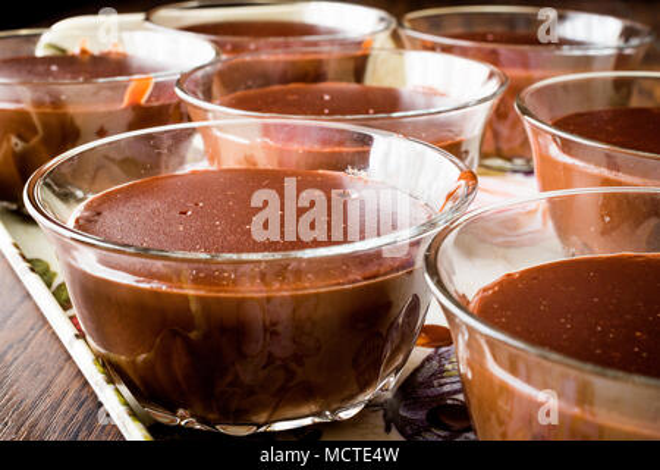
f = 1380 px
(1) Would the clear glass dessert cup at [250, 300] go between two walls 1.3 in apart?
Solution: no
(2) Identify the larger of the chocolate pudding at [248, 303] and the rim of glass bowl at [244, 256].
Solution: The rim of glass bowl wins.
